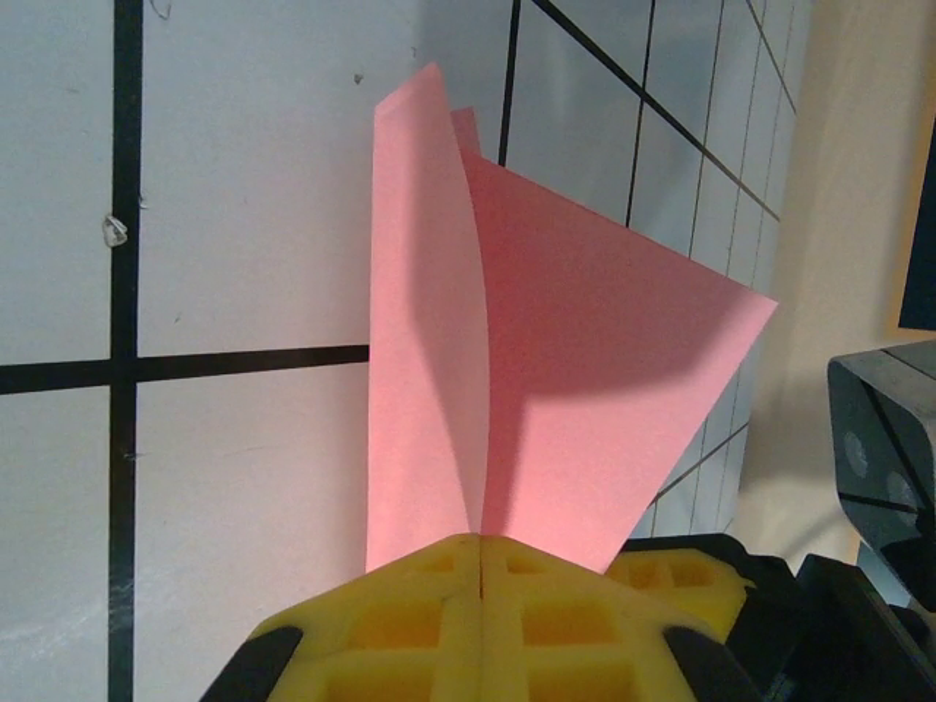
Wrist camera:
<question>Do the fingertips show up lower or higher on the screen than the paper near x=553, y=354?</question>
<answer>lower</answer>
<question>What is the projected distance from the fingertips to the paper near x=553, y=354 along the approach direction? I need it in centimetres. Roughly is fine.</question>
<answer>4</answer>
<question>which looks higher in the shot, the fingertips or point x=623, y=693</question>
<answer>the fingertips</answer>
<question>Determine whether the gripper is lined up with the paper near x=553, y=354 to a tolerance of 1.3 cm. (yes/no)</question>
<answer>no</answer>
